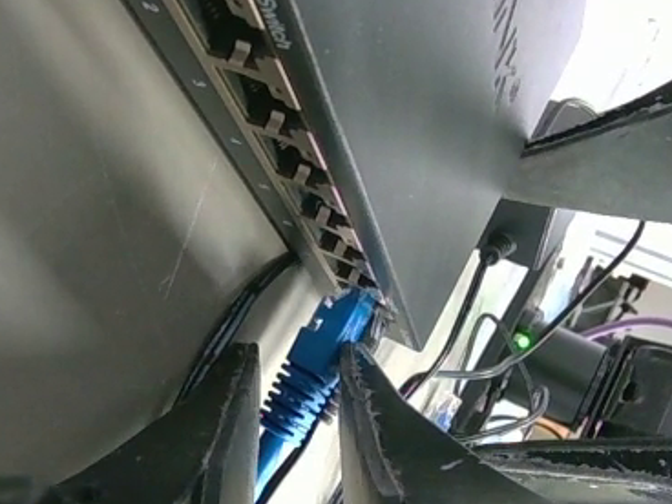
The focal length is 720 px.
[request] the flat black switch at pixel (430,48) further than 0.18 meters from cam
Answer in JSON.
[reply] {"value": false}
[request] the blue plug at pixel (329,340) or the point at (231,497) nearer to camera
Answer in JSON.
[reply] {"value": "point at (231,497)"}
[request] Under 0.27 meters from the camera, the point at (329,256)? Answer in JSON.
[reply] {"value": true}
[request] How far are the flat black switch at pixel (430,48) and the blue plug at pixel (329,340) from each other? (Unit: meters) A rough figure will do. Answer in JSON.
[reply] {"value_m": 0.06}
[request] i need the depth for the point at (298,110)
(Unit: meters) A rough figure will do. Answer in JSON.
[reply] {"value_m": 0.08}
